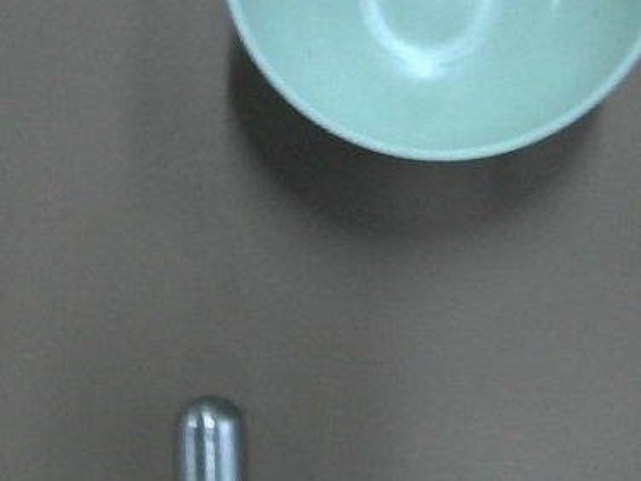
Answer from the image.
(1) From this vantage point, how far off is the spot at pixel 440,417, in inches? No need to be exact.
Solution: 11 inches
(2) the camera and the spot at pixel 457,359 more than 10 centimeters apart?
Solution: yes
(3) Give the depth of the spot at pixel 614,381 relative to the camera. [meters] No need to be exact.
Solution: 0.28 meters
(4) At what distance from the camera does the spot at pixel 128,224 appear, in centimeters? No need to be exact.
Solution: 29 centimeters
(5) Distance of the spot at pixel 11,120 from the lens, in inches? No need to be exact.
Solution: 12 inches
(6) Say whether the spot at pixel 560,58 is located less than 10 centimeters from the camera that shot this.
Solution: no
